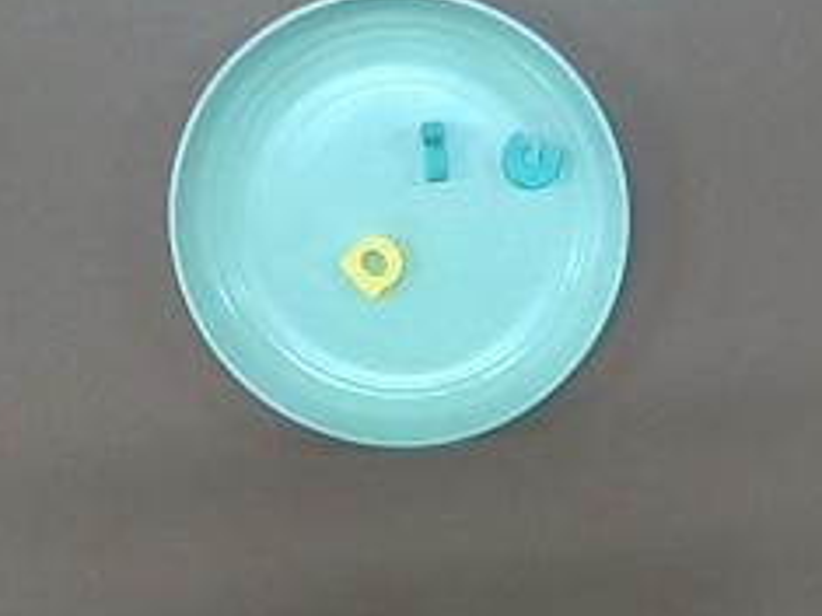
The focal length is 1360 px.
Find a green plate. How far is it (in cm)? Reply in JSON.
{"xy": [393, 306], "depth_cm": 61.2}
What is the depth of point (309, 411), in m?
0.609
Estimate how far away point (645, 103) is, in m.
0.599
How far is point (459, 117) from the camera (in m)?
0.593
